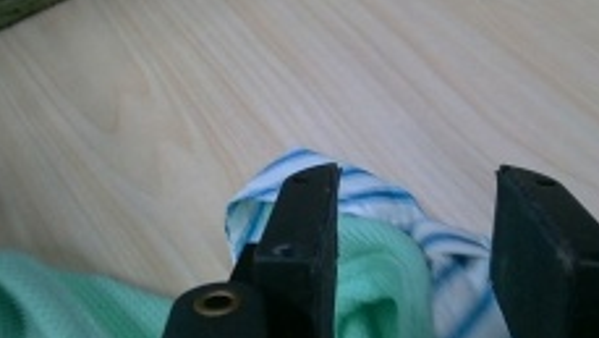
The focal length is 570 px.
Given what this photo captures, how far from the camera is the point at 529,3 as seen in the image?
27.5 centimetres

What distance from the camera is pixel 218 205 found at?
236 mm

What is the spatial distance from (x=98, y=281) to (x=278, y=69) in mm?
121

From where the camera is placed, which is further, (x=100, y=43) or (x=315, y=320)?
(x=100, y=43)

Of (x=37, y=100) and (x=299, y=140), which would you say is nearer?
(x=299, y=140)

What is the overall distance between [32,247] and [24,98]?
81mm

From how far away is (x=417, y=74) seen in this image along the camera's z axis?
0.26 m

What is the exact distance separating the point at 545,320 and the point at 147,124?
0.713ft

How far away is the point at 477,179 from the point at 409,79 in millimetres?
59

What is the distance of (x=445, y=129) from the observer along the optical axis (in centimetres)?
24.1

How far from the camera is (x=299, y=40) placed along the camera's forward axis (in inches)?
10.97

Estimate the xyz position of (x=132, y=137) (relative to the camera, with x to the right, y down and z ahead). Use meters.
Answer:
(-0.073, -0.014, 0.260)

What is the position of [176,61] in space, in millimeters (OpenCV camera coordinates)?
(-58, -52, 281)

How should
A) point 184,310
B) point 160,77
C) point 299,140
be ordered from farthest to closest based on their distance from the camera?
point 160,77 → point 299,140 → point 184,310

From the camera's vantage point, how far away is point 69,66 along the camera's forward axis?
0.945 feet

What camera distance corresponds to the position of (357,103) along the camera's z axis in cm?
25.4

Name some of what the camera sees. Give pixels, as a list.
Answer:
- striped cloth (461, 289)

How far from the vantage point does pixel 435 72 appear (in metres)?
0.26
